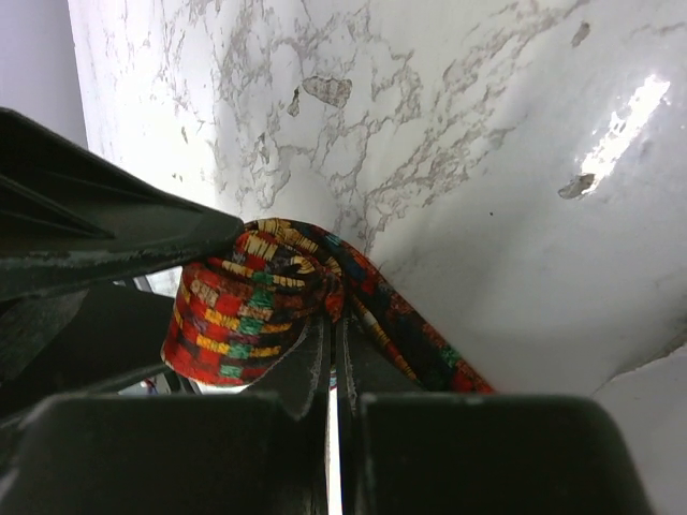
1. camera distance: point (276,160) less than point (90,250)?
no
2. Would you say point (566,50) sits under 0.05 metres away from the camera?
no
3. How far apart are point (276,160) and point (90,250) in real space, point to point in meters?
0.086 metres
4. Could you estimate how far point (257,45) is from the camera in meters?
0.166 metres
